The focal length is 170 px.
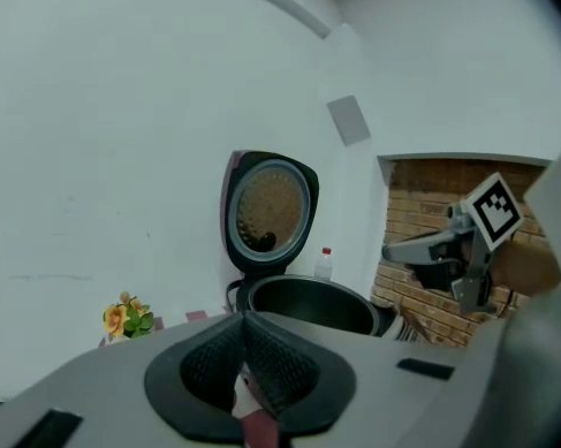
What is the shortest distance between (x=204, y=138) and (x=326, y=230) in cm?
65.5

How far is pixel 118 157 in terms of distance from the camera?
0.290 meters

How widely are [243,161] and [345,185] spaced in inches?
27.79

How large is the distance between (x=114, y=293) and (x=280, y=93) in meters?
0.855

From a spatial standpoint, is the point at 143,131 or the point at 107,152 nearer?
the point at 107,152

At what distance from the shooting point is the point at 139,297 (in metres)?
0.353

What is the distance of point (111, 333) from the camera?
19.9cm

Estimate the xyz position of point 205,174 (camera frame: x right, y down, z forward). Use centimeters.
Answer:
(-20.5, -14.2, 44.5)

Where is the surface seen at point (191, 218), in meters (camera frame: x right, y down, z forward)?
(-0.241, -0.018, 0.434)

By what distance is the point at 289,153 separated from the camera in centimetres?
63.9

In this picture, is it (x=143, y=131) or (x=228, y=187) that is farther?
(x=143, y=131)

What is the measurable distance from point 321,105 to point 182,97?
2.033 ft

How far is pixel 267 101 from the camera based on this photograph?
0.550 metres

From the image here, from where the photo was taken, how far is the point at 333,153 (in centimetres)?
81.4

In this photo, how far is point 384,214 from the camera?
2.955ft

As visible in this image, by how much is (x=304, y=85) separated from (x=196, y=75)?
473 millimetres

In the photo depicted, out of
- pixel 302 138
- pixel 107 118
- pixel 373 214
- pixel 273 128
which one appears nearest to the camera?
pixel 107 118

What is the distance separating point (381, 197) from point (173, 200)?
928 mm

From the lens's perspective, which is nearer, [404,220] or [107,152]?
[107,152]

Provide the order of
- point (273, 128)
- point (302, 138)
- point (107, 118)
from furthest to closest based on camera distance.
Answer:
point (302, 138) → point (273, 128) → point (107, 118)

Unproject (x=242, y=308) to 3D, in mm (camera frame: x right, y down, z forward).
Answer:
(-59, 139, 261)

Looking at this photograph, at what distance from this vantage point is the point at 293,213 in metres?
0.440

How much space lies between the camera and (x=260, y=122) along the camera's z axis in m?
0.543
